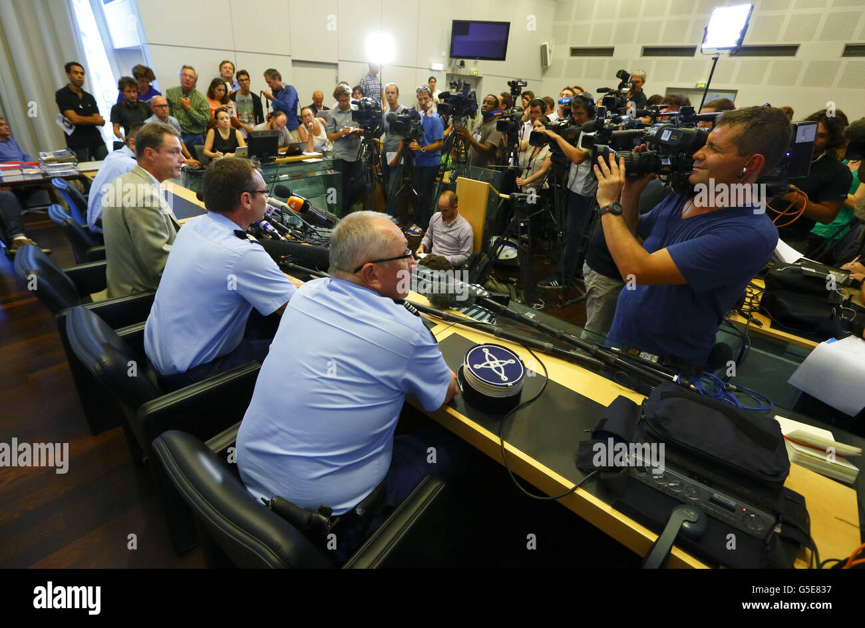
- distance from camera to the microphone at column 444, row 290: 5.9 ft.
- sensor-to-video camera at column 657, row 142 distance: 5.1 ft.
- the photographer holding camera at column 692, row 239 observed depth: 4.7 ft.
